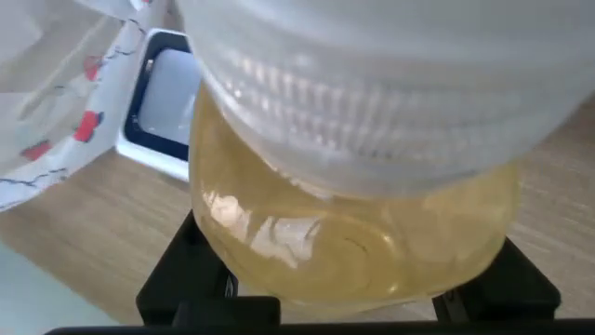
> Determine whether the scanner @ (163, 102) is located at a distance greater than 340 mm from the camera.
no
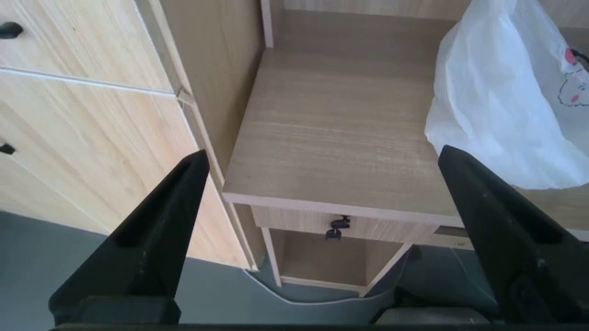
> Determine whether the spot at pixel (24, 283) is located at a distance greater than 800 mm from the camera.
yes
